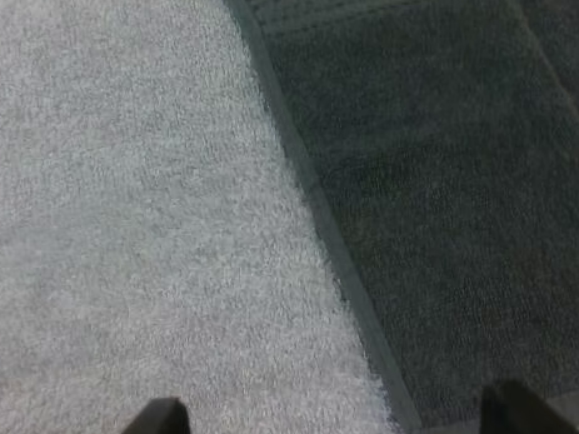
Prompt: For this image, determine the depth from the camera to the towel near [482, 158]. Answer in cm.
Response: 29.2 cm

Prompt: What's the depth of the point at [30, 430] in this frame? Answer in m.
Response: 0.243 m

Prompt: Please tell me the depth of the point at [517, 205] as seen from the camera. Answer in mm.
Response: 285 mm

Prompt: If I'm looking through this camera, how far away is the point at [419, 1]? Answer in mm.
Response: 323 mm

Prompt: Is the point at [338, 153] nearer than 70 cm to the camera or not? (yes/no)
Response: yes

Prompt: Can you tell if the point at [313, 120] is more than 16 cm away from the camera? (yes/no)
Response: yes

